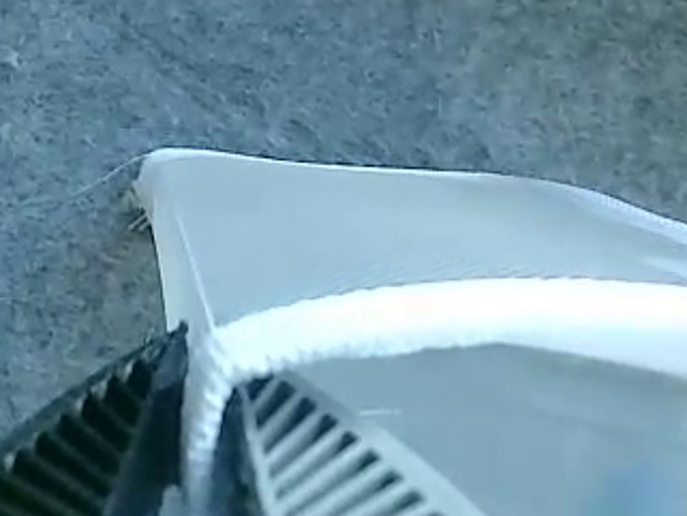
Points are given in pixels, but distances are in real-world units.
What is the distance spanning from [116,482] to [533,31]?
0.868 feet

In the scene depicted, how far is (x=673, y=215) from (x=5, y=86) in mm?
218

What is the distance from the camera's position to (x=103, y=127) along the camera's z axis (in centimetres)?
29.4

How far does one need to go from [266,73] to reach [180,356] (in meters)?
0.192

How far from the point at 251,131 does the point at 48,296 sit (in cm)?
8.2

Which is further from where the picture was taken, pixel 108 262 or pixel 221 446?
pixel 108 262

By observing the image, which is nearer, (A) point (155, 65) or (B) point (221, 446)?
(B) point (221, 446)

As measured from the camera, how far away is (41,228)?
0.283m

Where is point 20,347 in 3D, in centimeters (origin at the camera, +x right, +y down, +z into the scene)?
(-9.4, 2.7, 27.5)

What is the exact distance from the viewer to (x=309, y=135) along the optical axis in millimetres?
309

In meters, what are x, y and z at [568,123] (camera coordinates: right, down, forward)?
(0.073, -0.045, 0.329)

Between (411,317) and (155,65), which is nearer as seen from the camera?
(411,317)

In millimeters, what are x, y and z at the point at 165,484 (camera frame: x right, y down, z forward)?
(-22, 28, 119)

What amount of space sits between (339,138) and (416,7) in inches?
2.14

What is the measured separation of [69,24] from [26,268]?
80mm

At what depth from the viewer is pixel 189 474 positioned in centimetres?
12.0

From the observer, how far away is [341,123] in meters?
0.312

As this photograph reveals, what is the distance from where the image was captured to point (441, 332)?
0.122 metres

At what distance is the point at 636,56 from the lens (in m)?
0.339

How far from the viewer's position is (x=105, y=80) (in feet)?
0.976

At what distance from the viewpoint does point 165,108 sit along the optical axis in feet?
0.985
